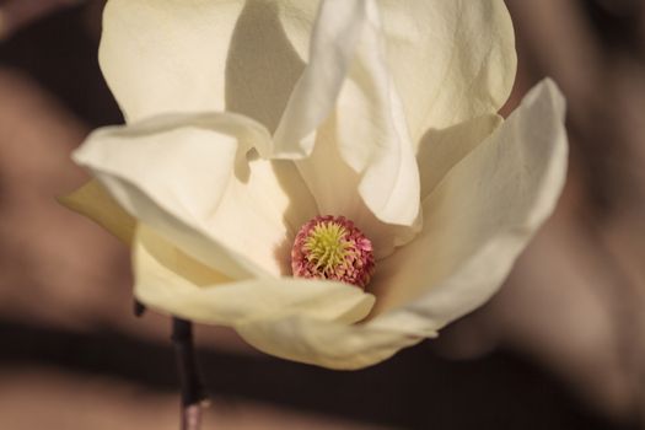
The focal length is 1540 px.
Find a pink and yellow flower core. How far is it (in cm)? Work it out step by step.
Pixel: (333, 252)
Opposite edges: (294, 241), (374, 263)
Size in pixels = √((374 - 294)² + (263 - 241)²) = 83 px
Physical size ≈ 1.7 cm
Depth = focal length · physical size / size in pixels = 1540 · 1.7 / 83 = 31.5 cm
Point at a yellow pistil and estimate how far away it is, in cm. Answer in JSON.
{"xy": [327, 246], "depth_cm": 31.3}
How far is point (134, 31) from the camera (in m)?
0.306
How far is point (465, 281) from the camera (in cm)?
26.1
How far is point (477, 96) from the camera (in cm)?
31.1
